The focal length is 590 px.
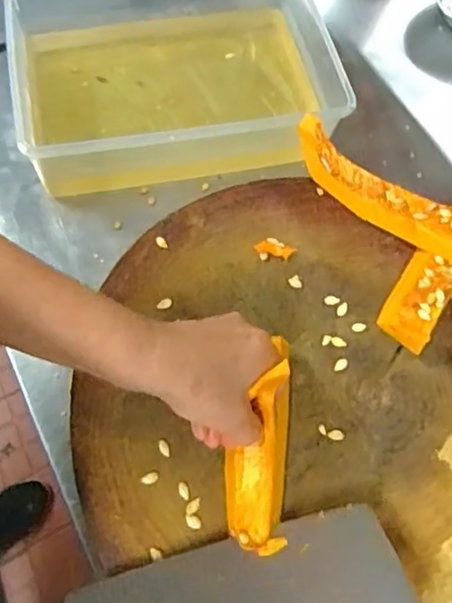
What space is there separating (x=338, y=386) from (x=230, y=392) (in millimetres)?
143

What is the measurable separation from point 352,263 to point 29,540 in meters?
1.10

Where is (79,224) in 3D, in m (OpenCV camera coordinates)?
(-0.159, -0.084, 0.625)

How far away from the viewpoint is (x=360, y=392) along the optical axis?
49.7cm

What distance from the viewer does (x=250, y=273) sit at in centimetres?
51.9

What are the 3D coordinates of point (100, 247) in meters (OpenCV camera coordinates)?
(-0.135, -0.059, 0.623)

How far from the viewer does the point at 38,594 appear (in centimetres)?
130.8

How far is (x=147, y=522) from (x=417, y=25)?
29.53 inches

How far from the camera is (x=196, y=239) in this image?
0.53 m

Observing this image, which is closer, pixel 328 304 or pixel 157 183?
pixel 328 304

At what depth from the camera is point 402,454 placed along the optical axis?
19.09 inches

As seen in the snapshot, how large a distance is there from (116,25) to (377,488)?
57.1 cm

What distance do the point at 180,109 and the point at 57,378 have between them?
334 millimetres

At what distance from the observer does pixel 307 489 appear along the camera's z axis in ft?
1.54

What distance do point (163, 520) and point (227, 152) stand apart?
0.35m

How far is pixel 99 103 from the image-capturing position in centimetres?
65.6

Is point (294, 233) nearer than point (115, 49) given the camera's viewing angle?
Yes

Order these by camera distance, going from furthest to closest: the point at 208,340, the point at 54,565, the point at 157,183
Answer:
the point at 54,565
the point at 157,183
the point at 208,340

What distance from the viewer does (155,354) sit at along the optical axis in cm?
36.8

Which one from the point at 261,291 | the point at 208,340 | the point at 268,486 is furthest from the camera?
the point at 261,291

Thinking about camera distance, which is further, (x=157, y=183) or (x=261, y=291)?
(x=157, y=183)

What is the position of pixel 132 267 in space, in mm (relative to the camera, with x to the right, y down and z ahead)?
(-81, -31, 508)

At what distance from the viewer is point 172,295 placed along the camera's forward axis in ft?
1.66
